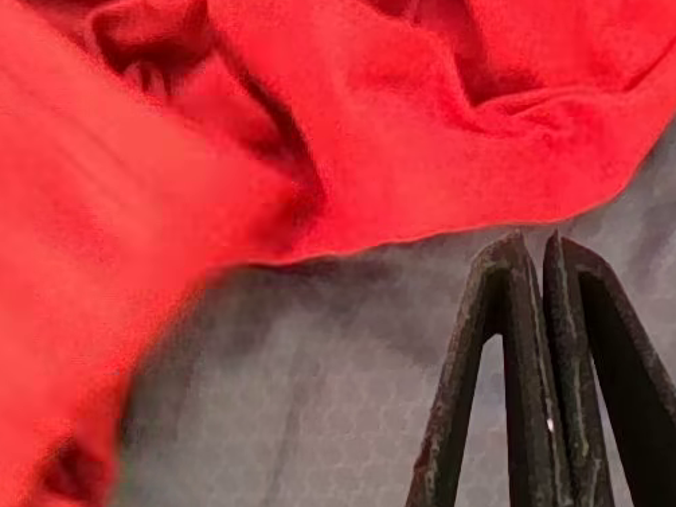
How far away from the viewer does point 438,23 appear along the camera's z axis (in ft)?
0.662

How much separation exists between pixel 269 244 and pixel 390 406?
5.9 cm

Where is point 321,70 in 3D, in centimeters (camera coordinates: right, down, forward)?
(-0.3, -3.5, 16.9)

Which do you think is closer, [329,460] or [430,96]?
[430,96]

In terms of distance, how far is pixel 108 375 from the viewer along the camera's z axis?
0.625ft

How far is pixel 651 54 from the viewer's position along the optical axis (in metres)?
0.181

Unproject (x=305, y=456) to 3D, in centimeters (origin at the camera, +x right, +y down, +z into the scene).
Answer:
(-0.8, 5.3, 22.9)

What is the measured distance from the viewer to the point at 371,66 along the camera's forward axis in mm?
168

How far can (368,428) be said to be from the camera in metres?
0.222

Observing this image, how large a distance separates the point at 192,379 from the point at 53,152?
0.079m

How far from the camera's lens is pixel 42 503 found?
0.690 feet

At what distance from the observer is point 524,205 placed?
0.548 feet

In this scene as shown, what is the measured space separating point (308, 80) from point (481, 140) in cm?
3.6

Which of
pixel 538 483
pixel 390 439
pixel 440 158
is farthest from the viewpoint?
pixel 390 439

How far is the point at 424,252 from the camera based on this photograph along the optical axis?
212 millimetres

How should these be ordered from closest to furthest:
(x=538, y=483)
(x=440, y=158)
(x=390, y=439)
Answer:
(x=538, y=483) < (x=440, y=158) < (x=390, y=439)

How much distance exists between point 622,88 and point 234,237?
0.089m

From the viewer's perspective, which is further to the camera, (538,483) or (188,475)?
(188,475)

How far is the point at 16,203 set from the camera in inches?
7.51

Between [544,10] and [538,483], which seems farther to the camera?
[544,10]

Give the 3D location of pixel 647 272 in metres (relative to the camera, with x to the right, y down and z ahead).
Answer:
(0.071, 0.004, 0.191)

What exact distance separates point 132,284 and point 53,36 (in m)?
0.053

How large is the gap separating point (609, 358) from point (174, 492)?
170 millimetres
